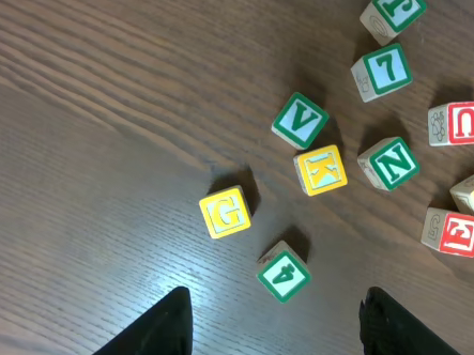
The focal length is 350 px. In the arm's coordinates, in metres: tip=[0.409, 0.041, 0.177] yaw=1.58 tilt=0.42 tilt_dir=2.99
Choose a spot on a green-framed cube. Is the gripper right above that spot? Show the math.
Green-framed cube: at (301, 120)
Where the gripper would land: (256, 217)
Gap right in the picture ≈ 0.031 m
Gap up in the picture ≈ 0.073 m
Picture right, in the arm's axes = (cos(yaw), sin(yaw)) = (cos(1.58), sin(1.58)) = (-0.009, 1.000)
Picture up, in the arm's axes = (-sin(yaw), cos(yaw)) = (-1.000, -0.009)
Move = gap right × picture right + gap up × picture up = 0.031 × (-0.009, 1.000) + 0.073 × (-1.000, -0.009) = (-0.073, 0.030) m
Target = tip + move = (0.409, 0.041) + (-0.073, 0.030) = (0.336, 0.071) m
Length of the move = √((-0.073)² + 0.030²) = 0.079 m
Lined up (within 0.02 m)? 0.079 ≥ 0.02, so no
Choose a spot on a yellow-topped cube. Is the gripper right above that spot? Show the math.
Yellow-topped cube: at (223, 205)
Where the gripper would land: (256, 217)
Gap right in the picture ≈ -0.024 m
Gap up in the picture ≈ 0.012 m
Picture right, in the arm's axes = (cos(yaw), sin(yaw)) = (cos(1.58), sin(1.58)) = (-0.009, 1.000)
Picture up, in the arm's axes = (-sin(yaw), cos(yaw)) = (-1.000, -0.009)
Move = gap right × picture right + gap up × picture up = -0.024 × (-0.009, 1.000) + 0.012 × (-1.000, -0.009) = (-0.012, -0.024) m
Target = tip + move = (0.409, 0.041) + (-0.012, -0.024) = (0.397, 0.017) m
Length of the move = √((-0.012)² + (-0.024)²) = 0.027 m
Lined up (within 0.02 m)? 0.027 ≥ 0.02, so no
